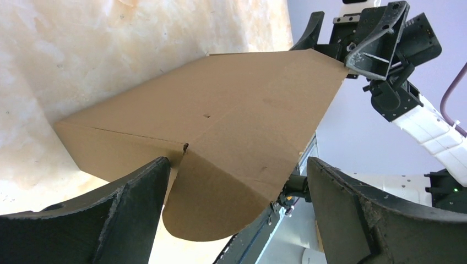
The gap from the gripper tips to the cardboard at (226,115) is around 3.5 centimetres.
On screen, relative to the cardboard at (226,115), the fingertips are lower.
